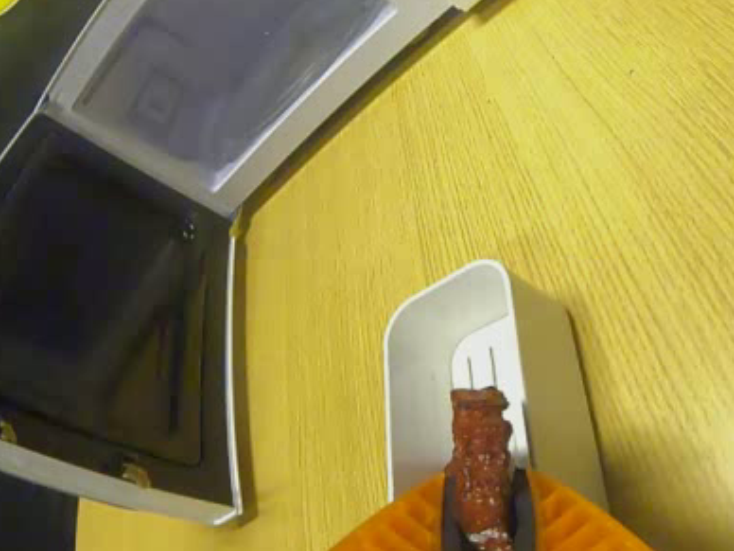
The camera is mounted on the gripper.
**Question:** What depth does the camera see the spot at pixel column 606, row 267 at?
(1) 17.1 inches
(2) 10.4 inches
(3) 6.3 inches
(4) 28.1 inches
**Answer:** (2)

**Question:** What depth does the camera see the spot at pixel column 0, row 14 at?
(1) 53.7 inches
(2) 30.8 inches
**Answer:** (2)

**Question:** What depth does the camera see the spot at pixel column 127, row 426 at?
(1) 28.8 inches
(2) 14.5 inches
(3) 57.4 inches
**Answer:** (2)

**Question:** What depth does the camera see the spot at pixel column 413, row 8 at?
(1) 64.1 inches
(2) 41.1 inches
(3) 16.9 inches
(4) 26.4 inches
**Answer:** (3)

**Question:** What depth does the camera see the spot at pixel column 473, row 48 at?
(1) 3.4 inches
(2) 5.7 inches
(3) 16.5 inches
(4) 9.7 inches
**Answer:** (3)

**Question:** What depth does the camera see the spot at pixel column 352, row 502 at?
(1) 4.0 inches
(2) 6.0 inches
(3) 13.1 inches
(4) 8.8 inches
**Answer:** (3)

